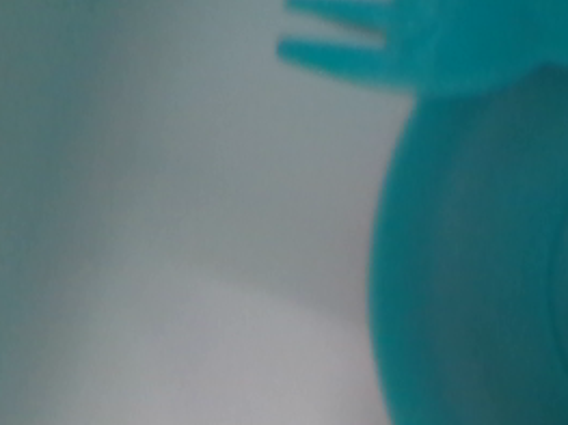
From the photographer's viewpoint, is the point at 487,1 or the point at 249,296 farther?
the point at 249,296

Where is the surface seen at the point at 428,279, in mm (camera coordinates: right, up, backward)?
(19, -9, -172)

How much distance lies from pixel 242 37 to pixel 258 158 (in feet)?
0.055

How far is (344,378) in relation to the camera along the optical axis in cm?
18.7

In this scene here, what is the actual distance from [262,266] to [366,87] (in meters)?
0.029

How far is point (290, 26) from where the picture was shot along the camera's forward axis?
183 millimetres

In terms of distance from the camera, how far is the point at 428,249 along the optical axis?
0.563 ft

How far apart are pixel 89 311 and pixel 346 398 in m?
0.038

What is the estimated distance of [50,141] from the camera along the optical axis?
0.177 metres

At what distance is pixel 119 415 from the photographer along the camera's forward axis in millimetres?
192

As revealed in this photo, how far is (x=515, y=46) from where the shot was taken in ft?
0.548

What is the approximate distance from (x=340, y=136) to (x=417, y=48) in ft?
0.068

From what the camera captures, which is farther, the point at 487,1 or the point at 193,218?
the point at 193,218

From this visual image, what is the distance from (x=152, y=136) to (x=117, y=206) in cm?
1.1

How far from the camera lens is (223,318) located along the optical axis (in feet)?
0.618

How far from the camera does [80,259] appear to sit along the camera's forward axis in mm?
189

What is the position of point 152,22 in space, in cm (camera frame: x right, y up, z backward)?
(-1.8, 2.6, -18.4)

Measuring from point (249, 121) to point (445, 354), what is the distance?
0.043 metres

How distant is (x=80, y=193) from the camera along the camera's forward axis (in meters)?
0.186

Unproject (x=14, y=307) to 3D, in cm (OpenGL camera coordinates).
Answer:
(-3.6, -1.3, -18.3)
